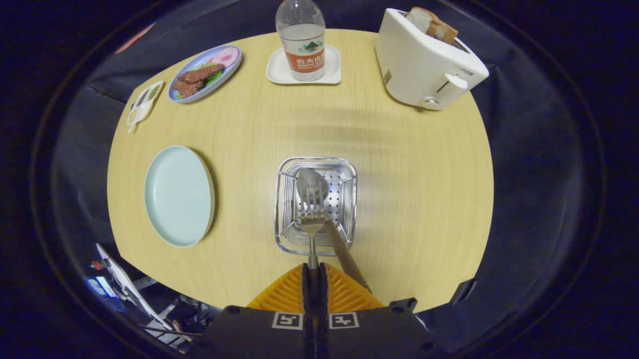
**Question:** What is the distance between the camera and the pale blue plate at (179, 195)? (Unit: centimetres) Reply in plain English.
**Answer:** The depth is 25.7 cm.

**Question:** Say how far the white coaster at (278, 69) is from the pale blue plate at (179, 195). (Unit: centimetres) Reply in plain English.
**Answer:** Close to 33.4 cm.

**Question:** Camera-to-spot at pixel (188, 274) range? (Unit: centimetres) Reply in plain English.
**Answer:** Estimated at 24.1 cm.

**Question:** So how far away from us is the white coaster at (278, 69) in this picture? (Unit: centimetres) Reply in plain English.
**Answer:** I'd estimate 27.3 cm.

**Question:** What's the distance to the spot at pixel (202, 235) from the camera position? (Unit: centimetres) Reply in plain English.
**Answer:** The spot at pixel (202, 235) sits about 23.4 cm away.

**Question:** Does the gap between the lens and the spot at pixel (451, 145) exceed 20 cm? Write 1 for yes and 0 for no.
**Answer:** 1

**Question:** Give me the range from the camera to the spot at pixel (224, 209). (Unit: centimetres) Reply in plain English.
**Answer:** 25.9 cm, roughly.

**Question:** What's the camera depth reading for the spot at pixel (441, 164)? (Unit: centimetres) Reply in plain English.
**Answer:** Estimated at 25.3 cm.

